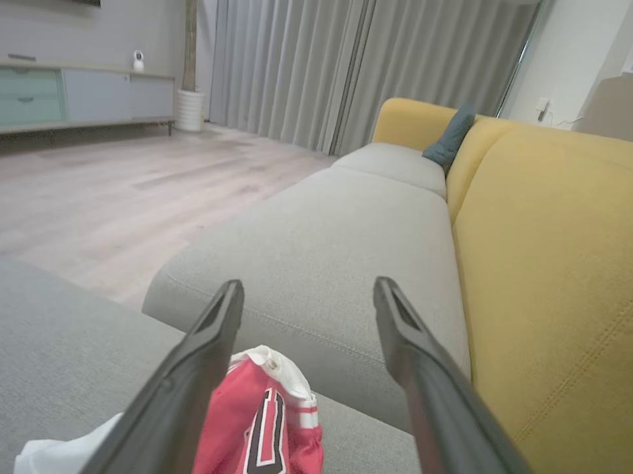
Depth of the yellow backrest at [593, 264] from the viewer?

approx. 0.35m

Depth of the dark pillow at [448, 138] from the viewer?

approx. 2.05m

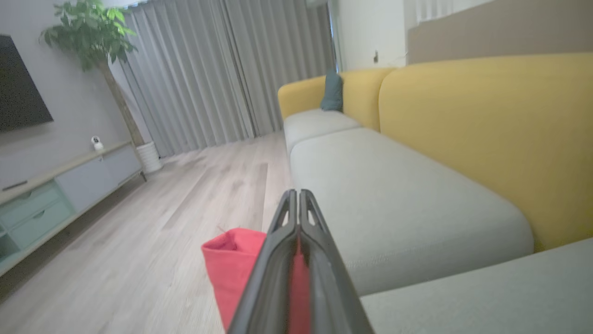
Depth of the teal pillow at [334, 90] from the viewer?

approx. 2.20m

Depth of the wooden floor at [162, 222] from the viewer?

approx. 1.64m

